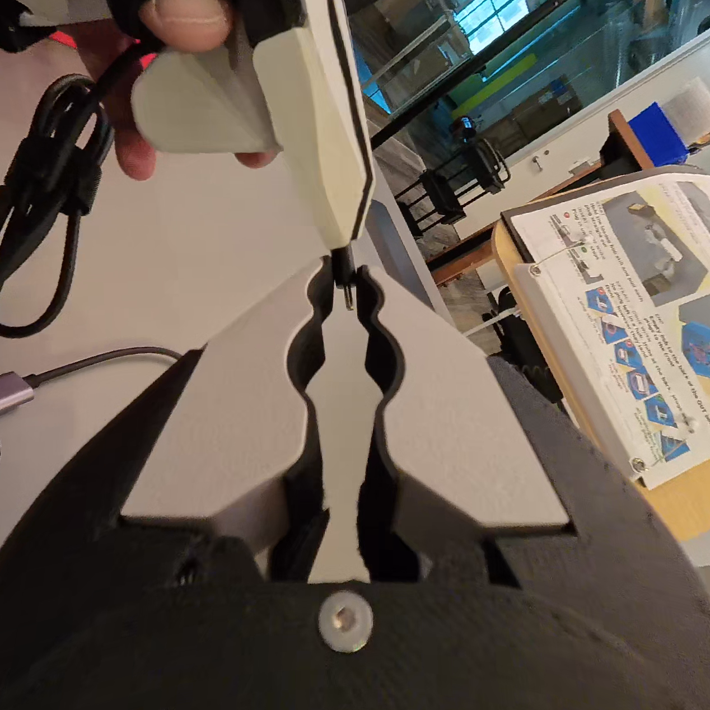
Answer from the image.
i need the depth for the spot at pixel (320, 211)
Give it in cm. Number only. 12.1
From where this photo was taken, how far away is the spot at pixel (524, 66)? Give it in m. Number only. 4.680
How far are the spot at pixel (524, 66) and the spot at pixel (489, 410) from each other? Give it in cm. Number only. 587.3
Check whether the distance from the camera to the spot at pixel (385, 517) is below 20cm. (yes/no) No
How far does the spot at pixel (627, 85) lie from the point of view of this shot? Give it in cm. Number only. 341.2
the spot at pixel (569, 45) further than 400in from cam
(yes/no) No
